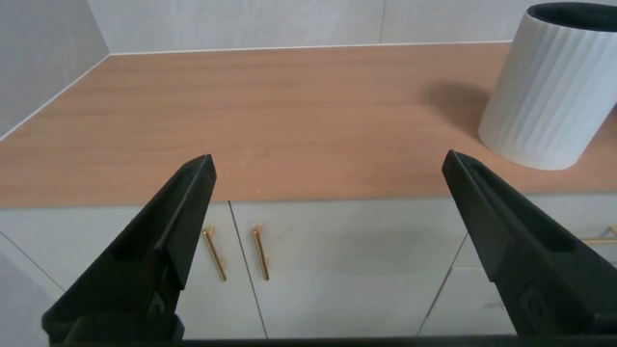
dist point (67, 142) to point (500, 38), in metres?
1.092 m

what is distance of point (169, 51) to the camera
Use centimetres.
90.6 cm

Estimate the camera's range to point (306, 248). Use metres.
0.558 m

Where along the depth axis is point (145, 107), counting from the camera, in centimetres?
64.3 cm

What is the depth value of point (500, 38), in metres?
0.892 m

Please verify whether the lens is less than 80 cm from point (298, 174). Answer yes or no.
yes

